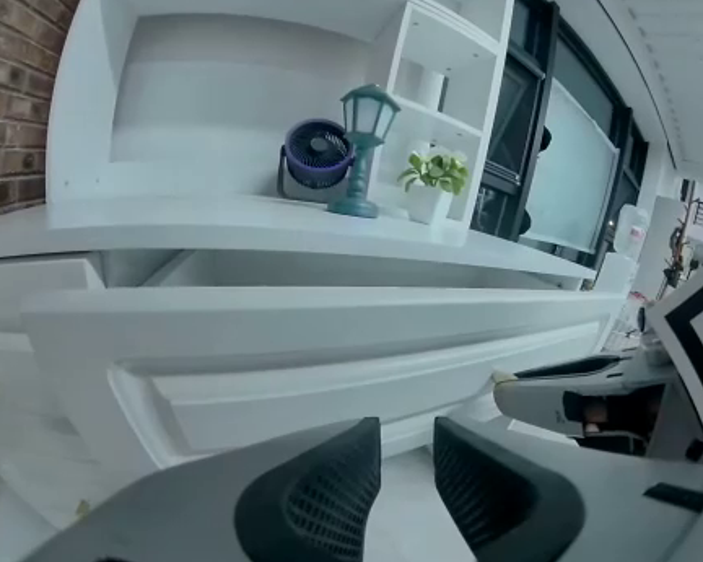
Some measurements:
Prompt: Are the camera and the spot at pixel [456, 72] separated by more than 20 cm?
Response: yes

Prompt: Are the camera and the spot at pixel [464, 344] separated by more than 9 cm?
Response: yes

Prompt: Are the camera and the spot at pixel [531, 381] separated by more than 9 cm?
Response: yes

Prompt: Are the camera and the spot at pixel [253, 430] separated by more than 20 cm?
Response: no

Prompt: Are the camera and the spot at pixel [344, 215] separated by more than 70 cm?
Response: no

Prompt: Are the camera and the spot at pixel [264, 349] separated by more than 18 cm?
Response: no

